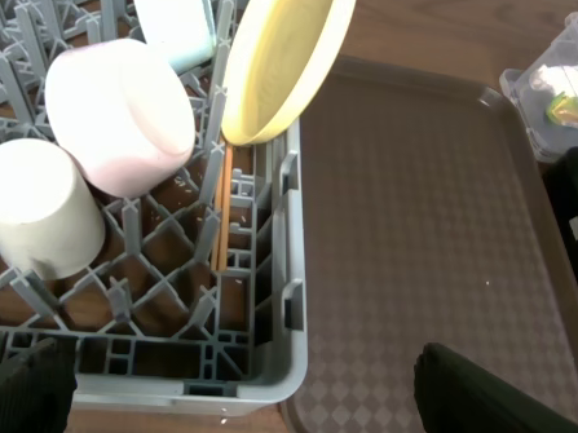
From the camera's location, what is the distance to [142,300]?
0.310 meters

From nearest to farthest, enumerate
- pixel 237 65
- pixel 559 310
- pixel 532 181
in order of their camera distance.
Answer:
pixel 237 65 < pixel 559 310 < pixel 532 181

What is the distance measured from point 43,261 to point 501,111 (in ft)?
1.735

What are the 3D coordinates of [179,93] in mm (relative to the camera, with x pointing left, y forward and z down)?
(86, 321, -96)

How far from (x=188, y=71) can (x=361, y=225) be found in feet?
0.737

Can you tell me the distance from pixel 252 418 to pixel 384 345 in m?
0.127

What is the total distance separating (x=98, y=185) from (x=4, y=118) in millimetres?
142

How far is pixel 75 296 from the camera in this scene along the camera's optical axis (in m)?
0.305

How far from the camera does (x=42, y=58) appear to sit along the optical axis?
348 millimetres

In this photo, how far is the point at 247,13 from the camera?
37.9 cm

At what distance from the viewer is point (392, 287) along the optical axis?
1.288 feet

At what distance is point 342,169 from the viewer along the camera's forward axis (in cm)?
43.3

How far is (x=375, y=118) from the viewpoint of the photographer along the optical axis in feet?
1.575

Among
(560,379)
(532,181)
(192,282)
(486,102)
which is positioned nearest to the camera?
(192,282)

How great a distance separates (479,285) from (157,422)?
315 mm

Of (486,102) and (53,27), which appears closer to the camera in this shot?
(53,27)

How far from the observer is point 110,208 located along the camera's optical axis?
326 millimetres

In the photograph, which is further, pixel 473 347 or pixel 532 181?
pixel 532 181

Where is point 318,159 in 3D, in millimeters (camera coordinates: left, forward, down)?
(-29, 431, -58)

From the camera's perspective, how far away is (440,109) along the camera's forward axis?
0.517m

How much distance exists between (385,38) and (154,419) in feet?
1.673

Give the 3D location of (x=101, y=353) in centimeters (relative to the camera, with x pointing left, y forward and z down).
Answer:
(13.6, 29.1, 9.9)

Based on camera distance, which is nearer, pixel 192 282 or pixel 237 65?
pixel 192 282
